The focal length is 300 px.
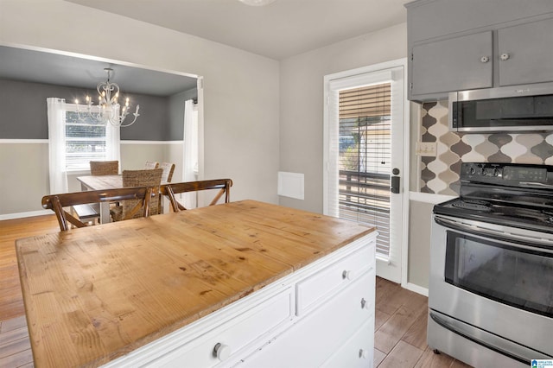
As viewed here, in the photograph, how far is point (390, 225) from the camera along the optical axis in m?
2.93

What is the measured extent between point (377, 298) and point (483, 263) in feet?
3.58

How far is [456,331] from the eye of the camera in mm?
1867

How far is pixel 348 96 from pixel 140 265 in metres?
2.78

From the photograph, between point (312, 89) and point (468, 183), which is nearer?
point (468, 183)

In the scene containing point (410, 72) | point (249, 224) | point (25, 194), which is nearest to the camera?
point (249, 224)

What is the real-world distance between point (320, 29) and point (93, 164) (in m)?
4.38

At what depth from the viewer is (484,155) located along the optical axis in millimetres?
2301

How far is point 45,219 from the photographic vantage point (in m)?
5.42

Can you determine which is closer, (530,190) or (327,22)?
(530,190)

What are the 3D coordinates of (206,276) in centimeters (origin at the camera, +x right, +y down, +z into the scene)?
(-21, 28, 91)

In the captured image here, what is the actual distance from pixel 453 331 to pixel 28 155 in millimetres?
7095

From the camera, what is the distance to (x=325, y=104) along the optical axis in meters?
3.38

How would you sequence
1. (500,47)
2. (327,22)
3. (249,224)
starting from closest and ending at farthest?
(249,224) → (500,47) → (327,22)

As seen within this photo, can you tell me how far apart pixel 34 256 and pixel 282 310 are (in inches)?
35.4

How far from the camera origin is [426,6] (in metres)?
2.18

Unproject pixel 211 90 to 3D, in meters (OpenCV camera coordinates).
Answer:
(-0.70, -1.01, 3.27)

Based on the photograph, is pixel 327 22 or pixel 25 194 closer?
pixel 327 22

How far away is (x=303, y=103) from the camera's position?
366 cm

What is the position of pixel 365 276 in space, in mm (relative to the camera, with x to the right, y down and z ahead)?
(418, 431, 1425)

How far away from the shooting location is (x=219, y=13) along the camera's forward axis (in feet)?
8.35

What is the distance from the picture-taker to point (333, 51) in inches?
129

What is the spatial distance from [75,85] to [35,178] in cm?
196
